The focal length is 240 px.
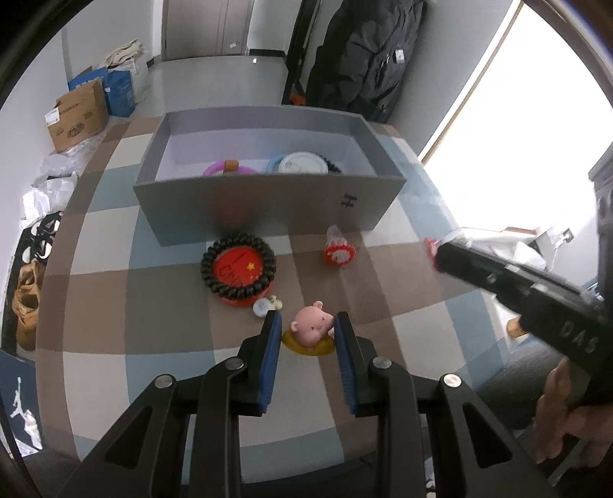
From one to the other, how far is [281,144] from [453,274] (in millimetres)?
185

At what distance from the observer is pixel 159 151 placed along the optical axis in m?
0.140

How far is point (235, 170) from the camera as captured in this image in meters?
0.192

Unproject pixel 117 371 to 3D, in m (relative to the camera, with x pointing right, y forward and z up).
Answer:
(-0.121, 0.103, -0.071)

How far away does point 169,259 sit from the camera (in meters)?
0.151

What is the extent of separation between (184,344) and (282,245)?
10.0 centimetres

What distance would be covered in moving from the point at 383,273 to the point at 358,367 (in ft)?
0.388

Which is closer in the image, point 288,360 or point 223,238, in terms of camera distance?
point 288,360

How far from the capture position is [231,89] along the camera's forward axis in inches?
44.24

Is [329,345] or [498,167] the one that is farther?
[498,167]

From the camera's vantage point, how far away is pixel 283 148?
21.1 centimetres

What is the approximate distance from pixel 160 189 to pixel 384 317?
6.75 inches

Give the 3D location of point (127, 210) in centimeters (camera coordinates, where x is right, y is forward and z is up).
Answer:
(-15.6, 15.9, 4.5)

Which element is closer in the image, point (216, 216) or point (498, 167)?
point (216, 216)

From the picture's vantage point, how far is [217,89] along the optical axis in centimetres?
109.9

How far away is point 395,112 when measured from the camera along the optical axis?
0.448m

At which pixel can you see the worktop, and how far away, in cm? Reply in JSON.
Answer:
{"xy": [161, 291], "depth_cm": 13.8}

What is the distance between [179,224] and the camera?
0.140 metres
